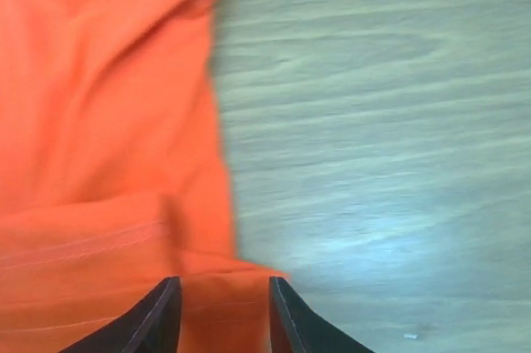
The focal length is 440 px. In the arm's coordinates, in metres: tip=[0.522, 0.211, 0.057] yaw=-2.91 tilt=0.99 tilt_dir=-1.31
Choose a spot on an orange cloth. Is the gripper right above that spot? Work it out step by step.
Orange cloth: pixel (56, 178)
Spot straight below the gripper: (227, 287)
Error right in the image ~ -0.072 m
Error up in the image ~ 0.047 m
Image right, in the arm's axes = (cos(yaw), sin(yaw)) = (cos(-2.91), sin(-2.91)) = (-0.973, -0.230)
Image up, in the arm's axes = (-sin(yaw), cos(yaw)) = (0.230, -0.973)
Move = error right * image right + error up * image up = -0.072 * (-0.973, -0.230) + 0.047 * (0.230, -0.973) = (0.081, -0.029) m
Goal = tip + move = (0.522, 0.211) + (0.081, -0.029) = (0.603, 0.182) m
Length of the move = sqrt(0.081**2 + (-0.029)**2) = 0.086 m
Lined up (within 0.02 m)? 0.086 >= 0.02, so no
